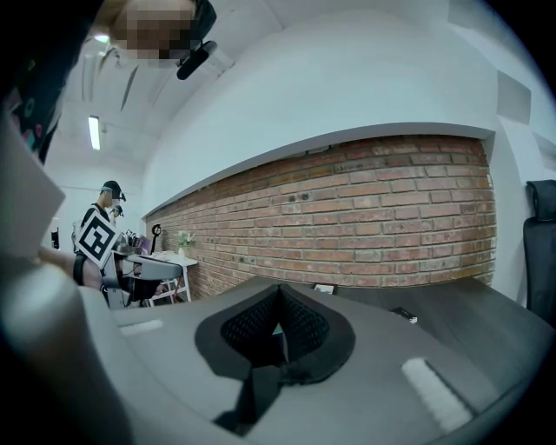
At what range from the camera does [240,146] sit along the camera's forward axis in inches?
26.25

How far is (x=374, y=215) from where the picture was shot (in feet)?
1.575

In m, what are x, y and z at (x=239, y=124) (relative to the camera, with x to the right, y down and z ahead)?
(-0.251, -0.590, 0.678)

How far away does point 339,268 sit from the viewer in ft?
1.794

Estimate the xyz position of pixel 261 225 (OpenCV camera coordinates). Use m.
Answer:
(-0.112, 0.026, 0.753)

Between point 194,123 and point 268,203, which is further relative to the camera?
point 194,123

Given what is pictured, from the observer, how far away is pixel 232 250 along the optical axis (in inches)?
34.28

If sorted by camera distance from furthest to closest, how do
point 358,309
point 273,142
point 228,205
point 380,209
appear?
point 228,205 > point 273,142 > point 380,209 > point 358,309

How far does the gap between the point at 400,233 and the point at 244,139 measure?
0.888 metres

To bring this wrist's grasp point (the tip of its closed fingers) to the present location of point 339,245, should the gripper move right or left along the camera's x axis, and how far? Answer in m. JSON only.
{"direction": "right", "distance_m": 0.269}

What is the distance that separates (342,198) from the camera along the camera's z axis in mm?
545

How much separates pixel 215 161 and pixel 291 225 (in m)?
0.653

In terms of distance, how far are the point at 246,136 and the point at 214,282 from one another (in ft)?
3.635

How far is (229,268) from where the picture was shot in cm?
88.5

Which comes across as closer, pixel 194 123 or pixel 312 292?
pixel 312 292

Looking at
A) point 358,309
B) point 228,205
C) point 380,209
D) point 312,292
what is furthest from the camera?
point 228,205

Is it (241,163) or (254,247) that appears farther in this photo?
(254,247)

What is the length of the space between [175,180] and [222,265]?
3.408ft

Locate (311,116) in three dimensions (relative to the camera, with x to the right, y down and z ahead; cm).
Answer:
(13.4, -45.3, 46.8)

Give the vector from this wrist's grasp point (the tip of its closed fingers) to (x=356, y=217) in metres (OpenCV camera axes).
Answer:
(0.335, -0.067, 0.411)

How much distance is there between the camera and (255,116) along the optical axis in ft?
2.022

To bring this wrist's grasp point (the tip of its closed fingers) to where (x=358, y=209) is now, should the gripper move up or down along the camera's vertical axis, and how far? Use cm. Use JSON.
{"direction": "up", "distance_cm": 10.5}

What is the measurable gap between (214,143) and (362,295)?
1.222 metres

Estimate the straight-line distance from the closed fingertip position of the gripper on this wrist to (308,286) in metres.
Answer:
0.554

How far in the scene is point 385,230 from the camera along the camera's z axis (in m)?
0.458

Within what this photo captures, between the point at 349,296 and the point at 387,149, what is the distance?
644mm

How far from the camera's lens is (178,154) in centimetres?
115.8
